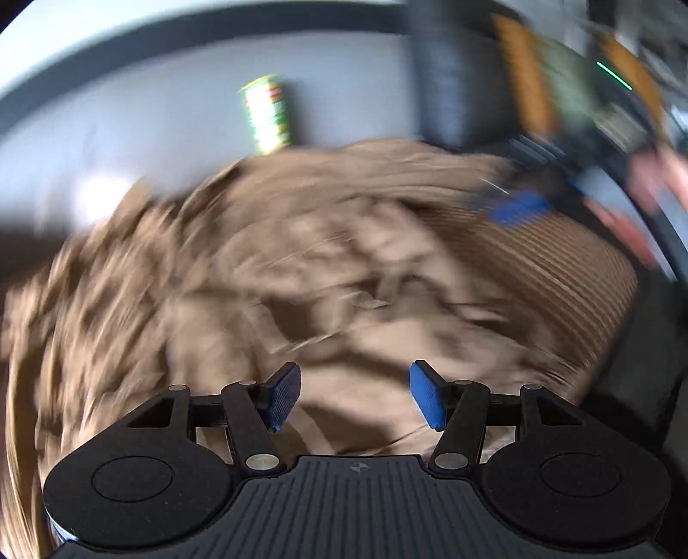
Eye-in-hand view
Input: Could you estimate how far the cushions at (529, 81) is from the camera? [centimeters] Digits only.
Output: 58.5
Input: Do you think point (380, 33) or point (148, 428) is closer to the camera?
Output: point (148, 428)
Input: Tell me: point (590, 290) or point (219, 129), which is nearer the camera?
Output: point (590, 290)
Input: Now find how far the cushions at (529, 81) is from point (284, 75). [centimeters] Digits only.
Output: 60.9
